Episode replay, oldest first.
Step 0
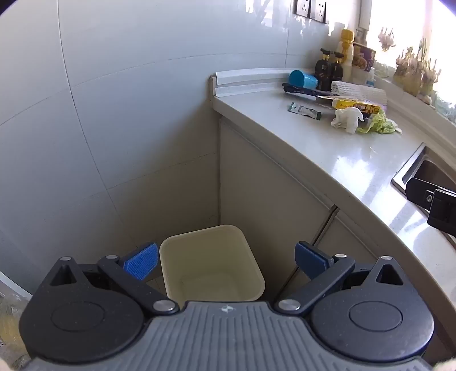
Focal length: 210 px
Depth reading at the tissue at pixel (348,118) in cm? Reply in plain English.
The tissue at pixel (348,118) has a depth from the camera of 32.1 centimetres.
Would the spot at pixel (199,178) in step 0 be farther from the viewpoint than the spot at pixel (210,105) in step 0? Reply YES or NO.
YES
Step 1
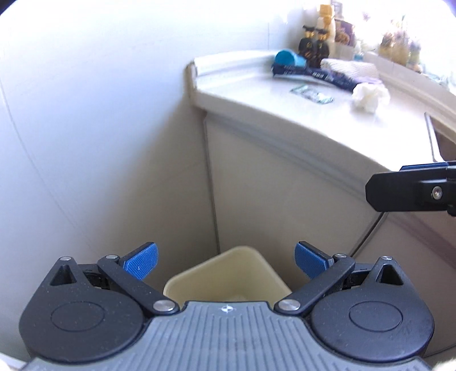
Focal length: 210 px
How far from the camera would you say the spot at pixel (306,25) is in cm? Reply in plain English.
The camera depth at the spot at pixel (306,25) is 45.5 centimetres.
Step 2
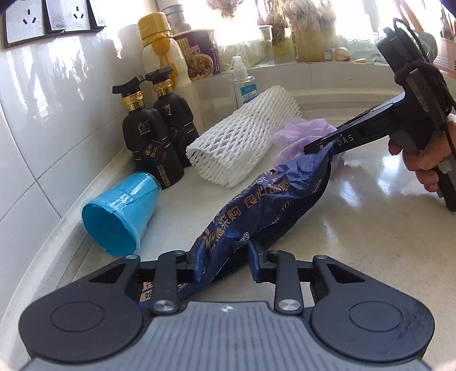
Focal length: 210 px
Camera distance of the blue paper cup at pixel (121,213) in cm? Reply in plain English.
In this image, the depth of the blue paper cup at pixel (121,213) is roughly 16.4 centimetres.
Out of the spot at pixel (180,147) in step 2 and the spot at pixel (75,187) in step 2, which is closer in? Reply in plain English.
Between the spot at pixel (180,147) in step 2 and the spot at pixel (75,187) in step 2, the lens is nearest to the spot at pixel (75,187) in step 2.
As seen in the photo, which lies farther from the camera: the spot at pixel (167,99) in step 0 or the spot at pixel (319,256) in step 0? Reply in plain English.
Of the spot at pixel (167,99) in step 0 and the spot at pixel (319,256) in step 0, the one farther from the camera is the spot at pixel (167,99) in step 0.
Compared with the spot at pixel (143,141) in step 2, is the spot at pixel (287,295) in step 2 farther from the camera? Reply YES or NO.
NO
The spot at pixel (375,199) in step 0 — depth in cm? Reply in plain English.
The z-distance from the camera to the spot at pixel (375,199) in step 0 is 21.9 centimetres.
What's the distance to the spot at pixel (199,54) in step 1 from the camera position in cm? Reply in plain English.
From where the picture was taken, the spot at pixel (199,54) in step 1 is about 32.2 centimetres away.
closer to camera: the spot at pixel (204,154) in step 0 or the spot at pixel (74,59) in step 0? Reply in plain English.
Comparing how far the spot at pixel (204,154) in step 0 and the spot at pixel (74,59) in step 0 are from the camera, the nearer is the spot at pixel (74,59) in step 0.
